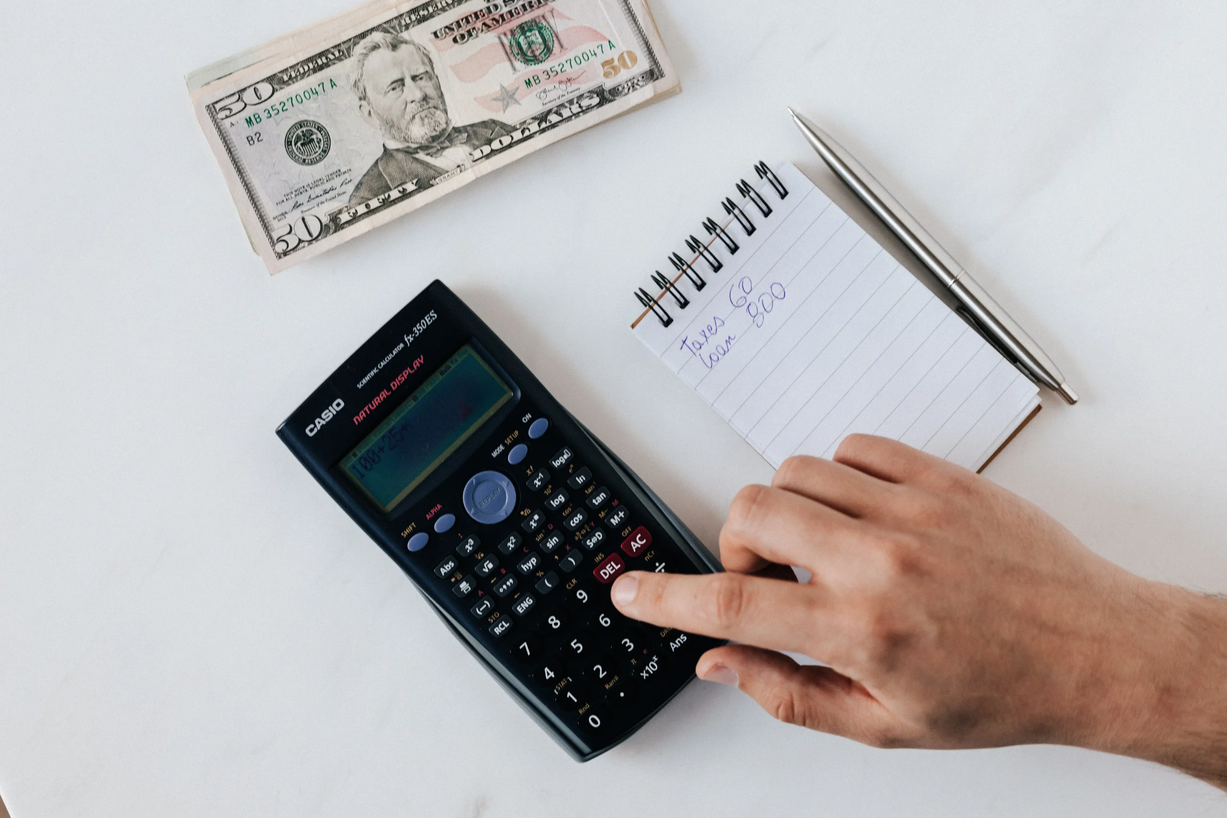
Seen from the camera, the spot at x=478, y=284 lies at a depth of 16.6 inches.
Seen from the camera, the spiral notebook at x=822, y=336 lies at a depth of 16.2 inches.
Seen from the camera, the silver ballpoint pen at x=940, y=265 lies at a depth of 16.1 inches.
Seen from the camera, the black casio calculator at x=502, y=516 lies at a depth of 15.8 inches.
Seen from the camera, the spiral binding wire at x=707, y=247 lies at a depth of 16.2 inches.
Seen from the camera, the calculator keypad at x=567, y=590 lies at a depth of 15.8 inches.
